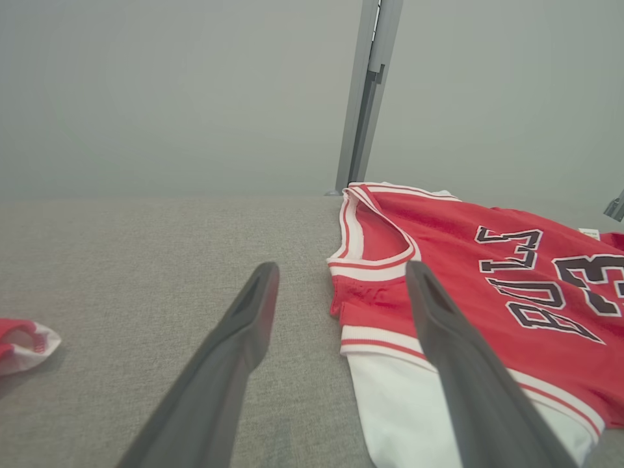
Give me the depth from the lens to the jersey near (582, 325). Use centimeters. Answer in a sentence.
Along the camera's viewing axis, the jersey near (582, 325) is 23.3 centimeters out.
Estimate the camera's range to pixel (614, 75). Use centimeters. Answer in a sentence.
The estimated depth of pixel (614, 75) from the camera is 68.6 centimeters.
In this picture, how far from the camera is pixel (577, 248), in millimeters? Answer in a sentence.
Pixel (577, 248) appears at a camera distance of 290 millimeters.
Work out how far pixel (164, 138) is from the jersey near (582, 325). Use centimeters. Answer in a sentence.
In the real scene, pixel (164, 138) and the jersey near (582, 325) are separated by 61.3 centimeters, point to point.
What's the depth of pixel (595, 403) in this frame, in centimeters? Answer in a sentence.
The camera sees pixel (595, 403) at a depth of 17.2 centimeters.
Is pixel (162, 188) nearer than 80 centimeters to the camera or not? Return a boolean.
True
